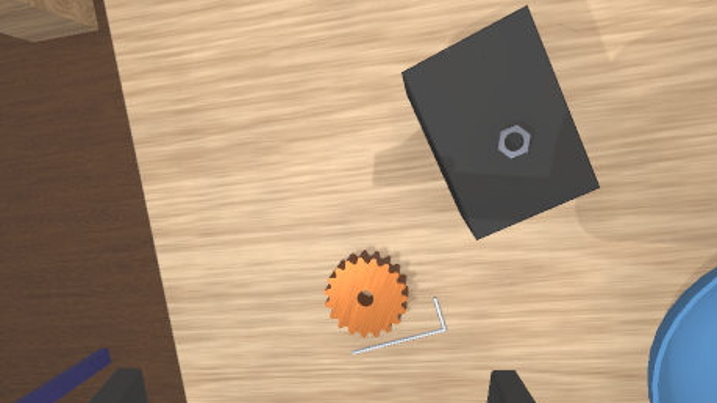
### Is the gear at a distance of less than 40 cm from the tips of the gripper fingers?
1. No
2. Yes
2

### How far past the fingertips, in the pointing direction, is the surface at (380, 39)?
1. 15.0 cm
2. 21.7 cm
2

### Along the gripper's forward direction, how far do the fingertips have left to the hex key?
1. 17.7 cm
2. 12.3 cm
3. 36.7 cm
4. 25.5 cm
1

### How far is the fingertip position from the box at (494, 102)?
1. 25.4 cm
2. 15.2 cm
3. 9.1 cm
2

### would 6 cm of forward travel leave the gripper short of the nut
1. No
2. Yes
2

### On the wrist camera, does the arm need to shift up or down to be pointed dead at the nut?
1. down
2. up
2

